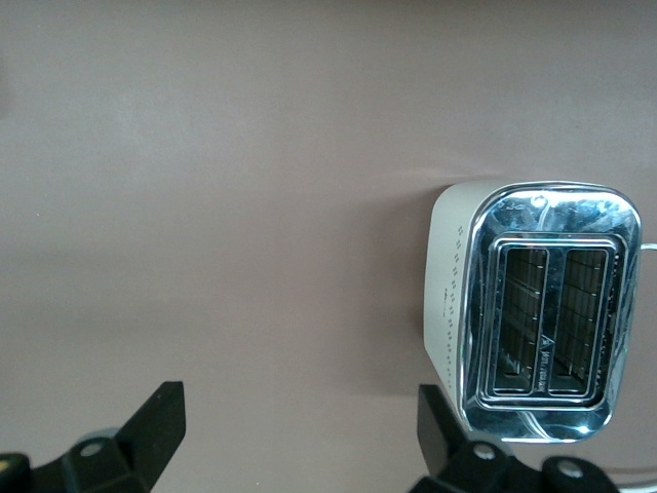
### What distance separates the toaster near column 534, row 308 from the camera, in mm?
Estimated at 361mm.

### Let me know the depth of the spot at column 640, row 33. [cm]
It's 47.8cm away.

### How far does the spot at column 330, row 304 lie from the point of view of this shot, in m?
The spot at column 330, row 304 sits about 0.540m away.

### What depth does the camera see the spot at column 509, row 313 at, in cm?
39.7cm, roughly.

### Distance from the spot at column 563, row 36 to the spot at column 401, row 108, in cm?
It's about 21.2cm.

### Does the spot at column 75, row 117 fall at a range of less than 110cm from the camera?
yes

